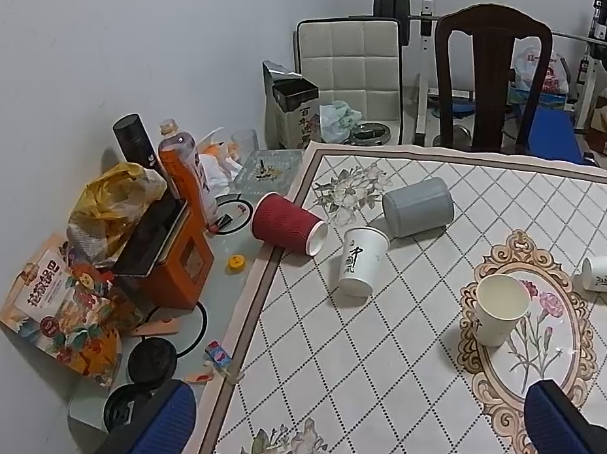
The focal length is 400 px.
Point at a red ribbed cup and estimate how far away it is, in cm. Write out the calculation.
Location: (287, 222)
Opposite edges: (255, 210), (323, 244)
Size in pixels = sqrt((323 - 255)^2 + (244 - 210)^2) = 76 px
True size: about 12.8 cm
Distance from the camera = focal length * true size / size in pixels = 400 * 12.8 / 76 = 67.4 cm
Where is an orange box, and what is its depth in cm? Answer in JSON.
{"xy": [174, 260], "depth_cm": 56.1}
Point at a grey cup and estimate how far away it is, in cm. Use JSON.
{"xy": [419, 206], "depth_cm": 64.3}
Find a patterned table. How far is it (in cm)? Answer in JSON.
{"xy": [393, 396], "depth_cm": 50.8}
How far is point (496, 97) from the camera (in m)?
1.291
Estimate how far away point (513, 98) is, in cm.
199.7
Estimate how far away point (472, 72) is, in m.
2.261
